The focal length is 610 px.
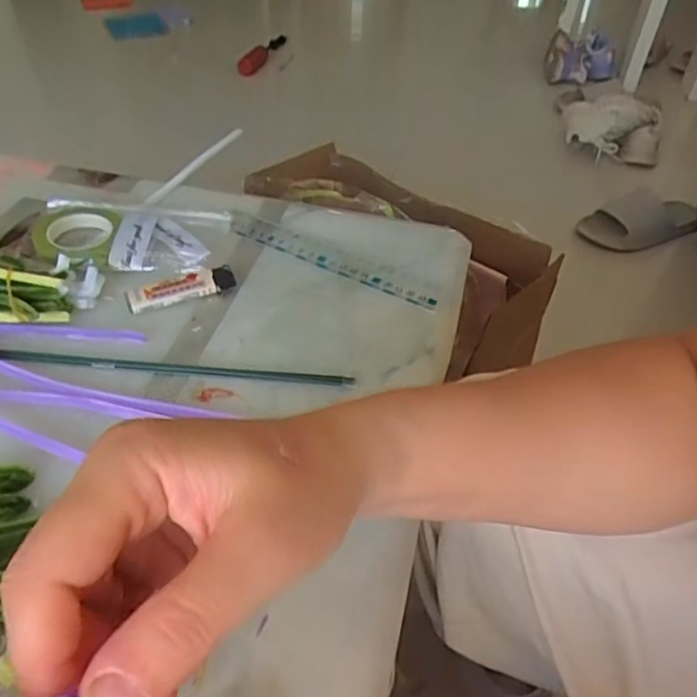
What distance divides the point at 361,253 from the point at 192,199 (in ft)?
0.566

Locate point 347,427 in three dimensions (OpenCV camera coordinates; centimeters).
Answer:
(0.0, 2.7, 20.8)

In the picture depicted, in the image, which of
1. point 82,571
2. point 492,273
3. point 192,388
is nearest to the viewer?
point 82,571

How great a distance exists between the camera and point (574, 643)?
353mm

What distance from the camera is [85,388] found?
387mm

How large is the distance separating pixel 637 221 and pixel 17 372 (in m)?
1.207

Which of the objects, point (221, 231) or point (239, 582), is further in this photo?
point (221, 231)

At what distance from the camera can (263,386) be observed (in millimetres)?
397

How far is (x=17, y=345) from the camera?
1.360ft

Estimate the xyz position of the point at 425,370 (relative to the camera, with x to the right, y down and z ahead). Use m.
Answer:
(0.051, 0.015, 0.410)

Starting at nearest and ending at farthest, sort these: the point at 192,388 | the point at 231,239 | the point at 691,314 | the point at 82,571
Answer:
the point at 82,571
the point at 192,388
the point at 231,239
the point at 691,314

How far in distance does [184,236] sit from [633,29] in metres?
2.002

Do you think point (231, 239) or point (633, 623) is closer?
point (633, 623)

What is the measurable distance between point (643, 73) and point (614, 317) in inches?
43.11

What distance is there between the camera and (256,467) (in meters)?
0.174

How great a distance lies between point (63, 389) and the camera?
38.6cm

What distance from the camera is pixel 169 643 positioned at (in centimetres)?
14.7

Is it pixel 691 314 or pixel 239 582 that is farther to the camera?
pixel 691 314

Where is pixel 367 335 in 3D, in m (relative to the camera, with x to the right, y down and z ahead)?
(0.014, -0.009, 0.434)

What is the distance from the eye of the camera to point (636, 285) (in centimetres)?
133.5

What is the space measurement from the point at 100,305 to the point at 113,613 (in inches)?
11.74

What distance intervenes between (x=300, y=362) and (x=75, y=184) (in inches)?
12.60

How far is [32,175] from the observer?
1.897 ft
